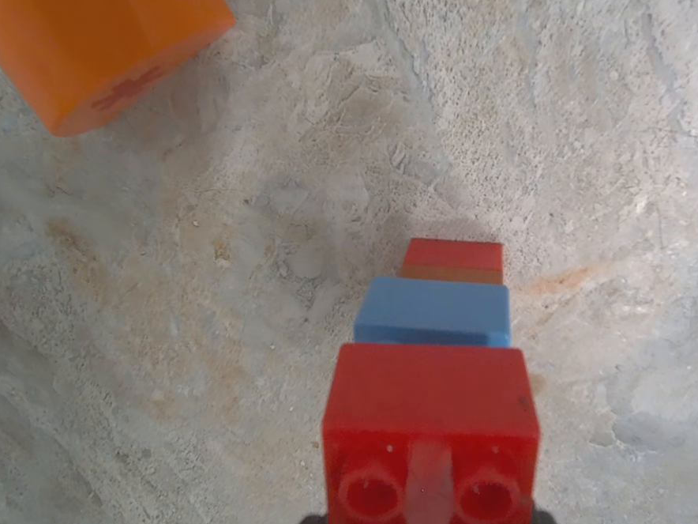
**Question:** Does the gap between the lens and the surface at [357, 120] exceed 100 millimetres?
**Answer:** yep

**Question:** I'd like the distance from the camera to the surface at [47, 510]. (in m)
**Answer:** About 0.288 metres.

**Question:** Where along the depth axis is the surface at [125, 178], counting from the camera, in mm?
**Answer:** Depth: 193 millimetres.

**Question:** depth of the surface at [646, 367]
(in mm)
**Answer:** 173 millimetres from the camera.

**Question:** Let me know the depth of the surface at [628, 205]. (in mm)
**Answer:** It's about 152 millimetres away.

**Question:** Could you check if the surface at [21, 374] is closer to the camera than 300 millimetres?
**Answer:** yep

